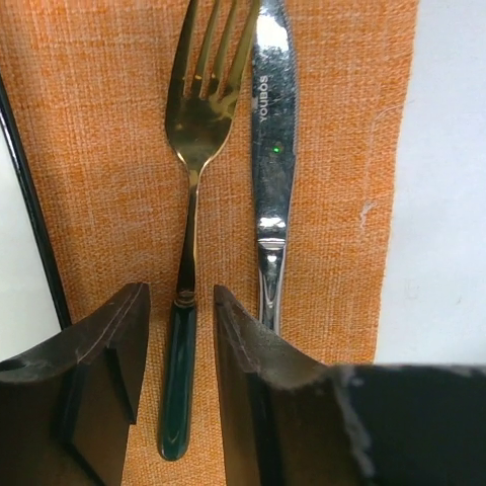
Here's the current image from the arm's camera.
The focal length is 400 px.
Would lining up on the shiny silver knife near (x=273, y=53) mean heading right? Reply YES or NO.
YES.

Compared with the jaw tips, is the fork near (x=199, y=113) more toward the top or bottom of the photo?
Top.

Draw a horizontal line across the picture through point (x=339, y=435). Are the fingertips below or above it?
Above.

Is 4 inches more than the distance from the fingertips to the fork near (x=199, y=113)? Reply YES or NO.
YES.

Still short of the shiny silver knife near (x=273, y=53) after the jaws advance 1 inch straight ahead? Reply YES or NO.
YES.

